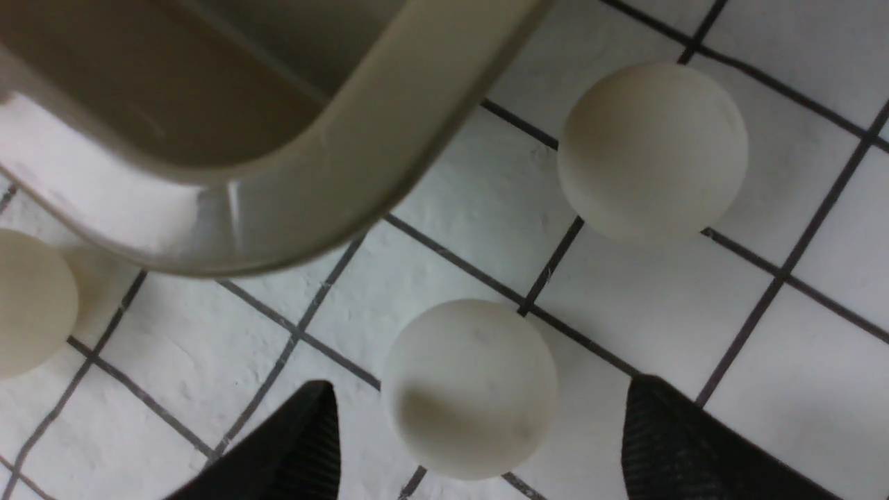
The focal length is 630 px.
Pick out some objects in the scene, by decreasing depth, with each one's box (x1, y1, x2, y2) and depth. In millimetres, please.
1. white ball: [0, 229, 78, 379], 156 mm
2. white ball: [558, 63, 748, 243], 132 mm

